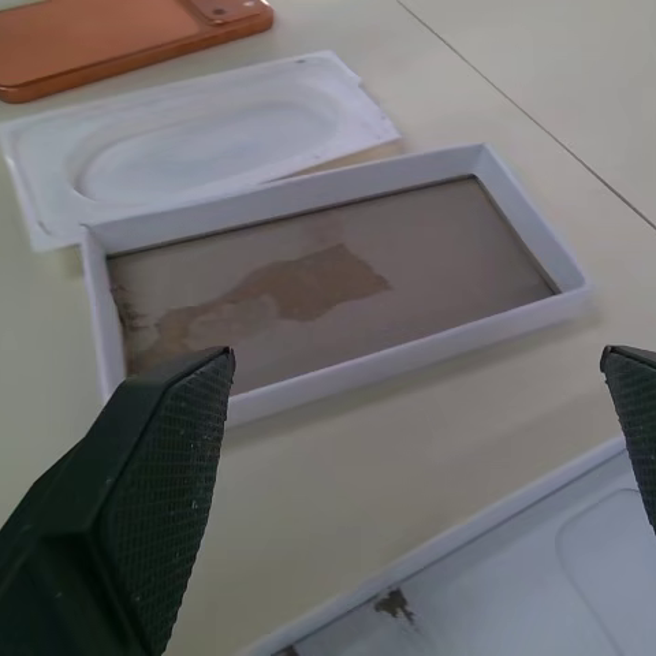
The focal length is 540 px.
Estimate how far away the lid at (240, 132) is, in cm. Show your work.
Real span ≈ 18.5 cm
Edges: (16, 189), (370, 100)
Apparent span = √((370 - 16)² + (189 - 100)²) = 365 px
Distance = focal length · real span / apparent span = 540 · 18.5 / 365 = 27.4 cm
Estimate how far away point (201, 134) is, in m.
0.281
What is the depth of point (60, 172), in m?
0.261
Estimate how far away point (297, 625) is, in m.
0.152
